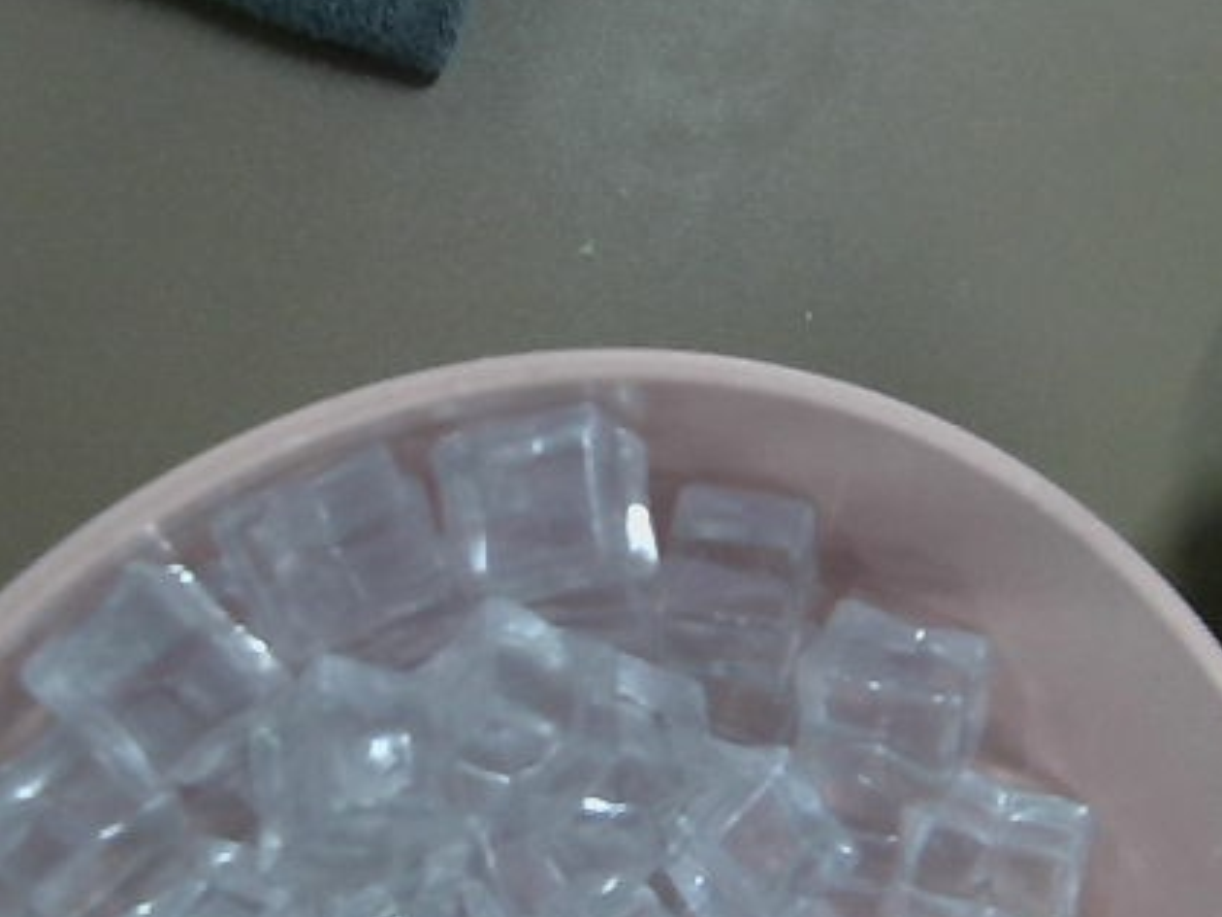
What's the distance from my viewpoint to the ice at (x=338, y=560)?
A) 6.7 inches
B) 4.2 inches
A)
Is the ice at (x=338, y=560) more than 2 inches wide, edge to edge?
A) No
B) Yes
A)
